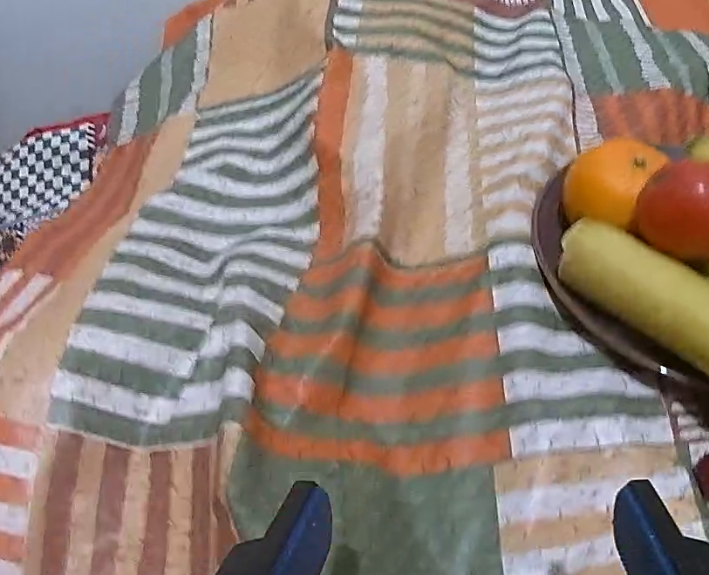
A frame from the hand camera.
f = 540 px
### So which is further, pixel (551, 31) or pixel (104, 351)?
pixel (551, 31)

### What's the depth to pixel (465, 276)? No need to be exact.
10 inches

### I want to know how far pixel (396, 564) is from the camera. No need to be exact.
7 inches

